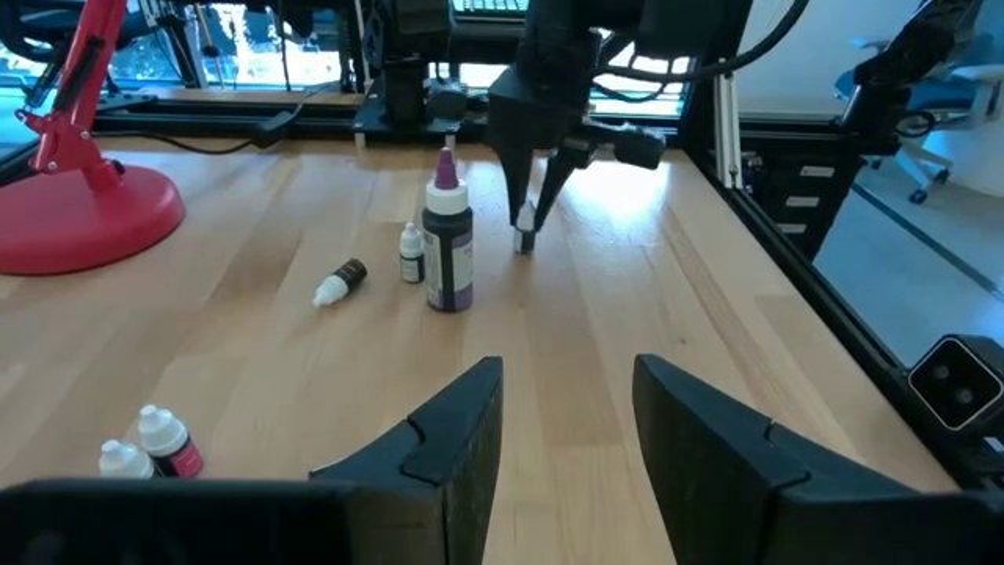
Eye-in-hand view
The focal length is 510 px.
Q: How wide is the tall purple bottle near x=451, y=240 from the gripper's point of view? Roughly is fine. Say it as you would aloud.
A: Three centimetres
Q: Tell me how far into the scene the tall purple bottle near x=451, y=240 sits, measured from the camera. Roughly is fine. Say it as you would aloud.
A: Thirty-four centimetres
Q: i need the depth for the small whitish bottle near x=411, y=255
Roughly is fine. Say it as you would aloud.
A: Thirty-nine centimetres
